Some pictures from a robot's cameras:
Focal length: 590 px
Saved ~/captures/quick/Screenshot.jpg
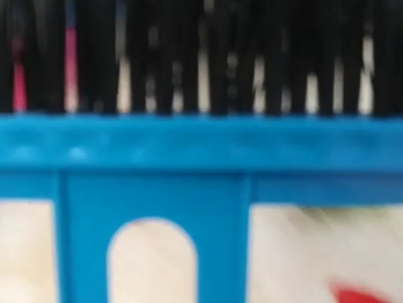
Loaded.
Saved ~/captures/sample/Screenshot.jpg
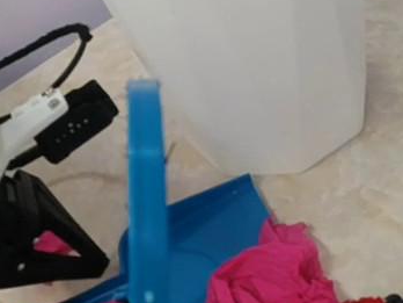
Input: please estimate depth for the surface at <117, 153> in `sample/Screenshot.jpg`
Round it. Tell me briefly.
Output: Depth: 22in.
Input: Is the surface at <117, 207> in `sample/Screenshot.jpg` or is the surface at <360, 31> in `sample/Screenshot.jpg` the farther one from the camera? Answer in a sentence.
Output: The surface at <117, 207> in `sample/Screenshot.jpg` is further away.
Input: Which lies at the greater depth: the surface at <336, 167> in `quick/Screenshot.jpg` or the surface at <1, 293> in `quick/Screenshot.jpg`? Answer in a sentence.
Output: The surface at <1, 293> in `quick/Screenshot.jpg` is the farther one.
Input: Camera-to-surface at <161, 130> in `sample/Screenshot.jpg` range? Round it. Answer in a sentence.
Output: It's about 6in away.
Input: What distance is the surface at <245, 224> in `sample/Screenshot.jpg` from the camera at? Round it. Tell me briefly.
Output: 17in or so.
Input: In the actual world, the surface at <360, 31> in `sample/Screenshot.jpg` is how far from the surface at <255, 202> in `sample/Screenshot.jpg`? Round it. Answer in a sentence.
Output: It's about 6in.
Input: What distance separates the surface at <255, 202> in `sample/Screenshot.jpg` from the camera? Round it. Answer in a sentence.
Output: The camera is 18in from the surface at <255, 202> in `sample/Screenshot.jpg`.
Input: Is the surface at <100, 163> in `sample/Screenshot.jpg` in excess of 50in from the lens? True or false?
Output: false
